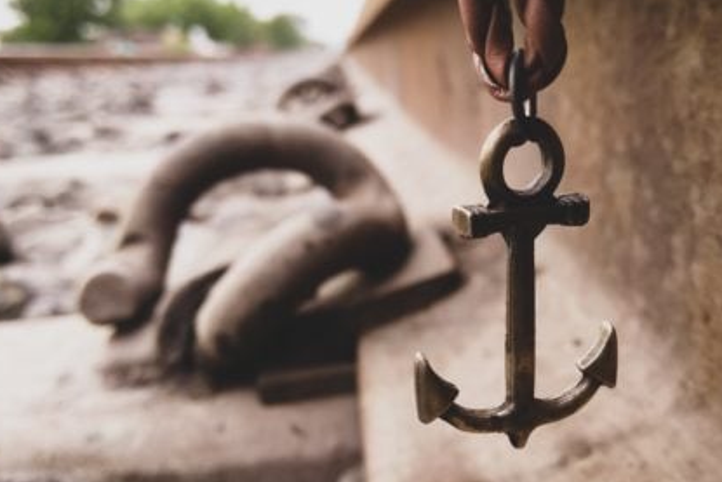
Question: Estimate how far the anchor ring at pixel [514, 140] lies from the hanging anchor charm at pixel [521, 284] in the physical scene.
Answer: 1.5 centimeters.

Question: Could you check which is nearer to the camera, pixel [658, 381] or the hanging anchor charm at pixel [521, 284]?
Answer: The hanging anchor charm at pixel [521, 284].

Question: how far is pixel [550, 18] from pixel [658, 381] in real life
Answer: 5.8 centimeters.

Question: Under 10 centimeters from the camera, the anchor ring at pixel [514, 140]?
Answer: Yes.

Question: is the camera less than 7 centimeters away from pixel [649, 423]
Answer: No.

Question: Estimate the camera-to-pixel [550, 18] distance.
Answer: 6.4 centimeters.

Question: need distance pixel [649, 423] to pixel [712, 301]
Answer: 1.8 centimeters.

